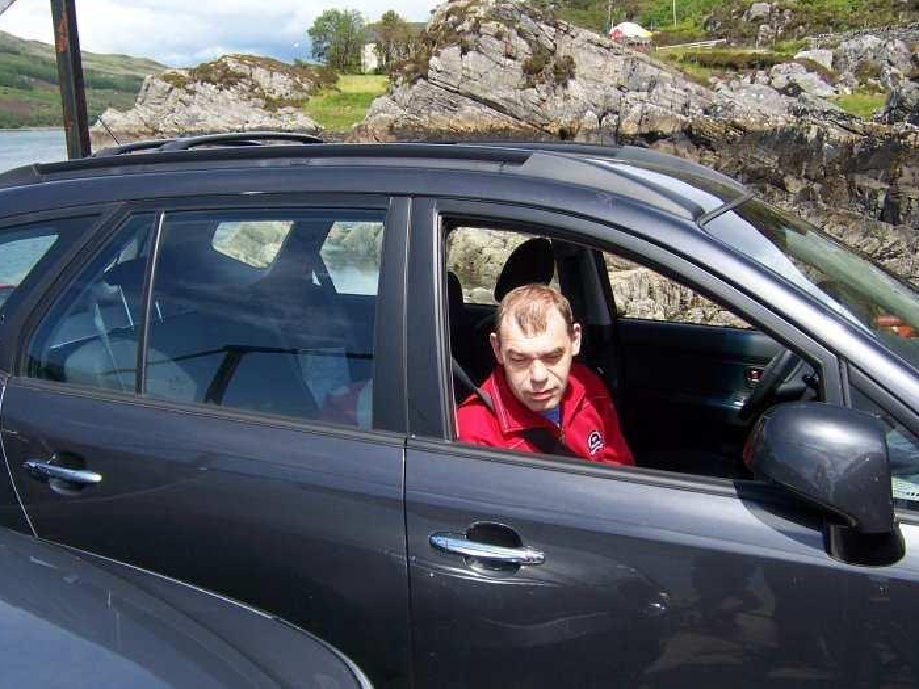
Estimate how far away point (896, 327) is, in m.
2.16
